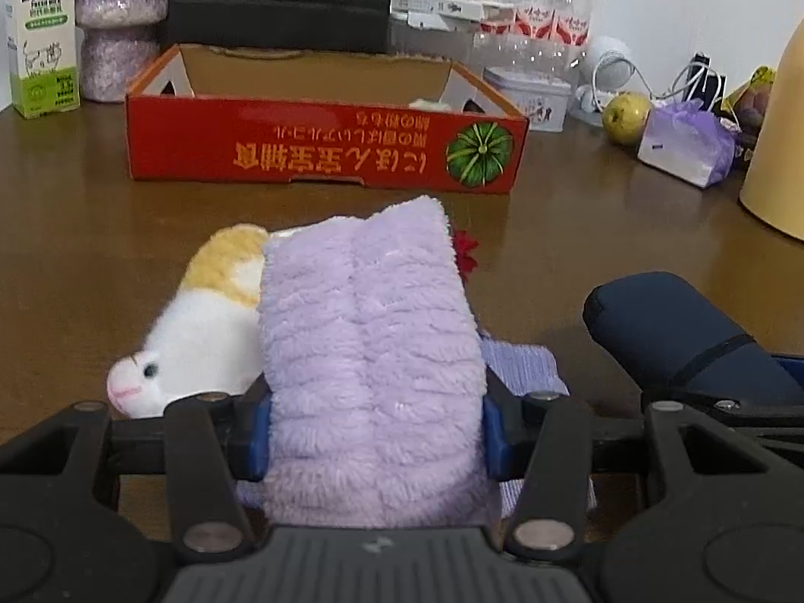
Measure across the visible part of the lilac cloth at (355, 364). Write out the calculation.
Actual size ≈ 4.8 cm
Edges: (264, 369), (483, 358)
Size in the image = √((483 − 264)² + (369 − 358)²) = 219 px
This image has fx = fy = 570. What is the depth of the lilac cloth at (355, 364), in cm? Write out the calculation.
Depth = focal length × actual size ÷ size in the image = 570 × 4.8 ÷ 219 = 12.5 cm
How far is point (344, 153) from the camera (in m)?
0.45
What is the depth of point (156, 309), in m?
0.29
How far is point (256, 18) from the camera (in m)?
0.60
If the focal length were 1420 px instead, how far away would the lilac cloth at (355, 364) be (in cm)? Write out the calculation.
Depth = focal length × actual size ÷ size in the image = 1420 × 4.8 ÷ 219 = 31.1 cm
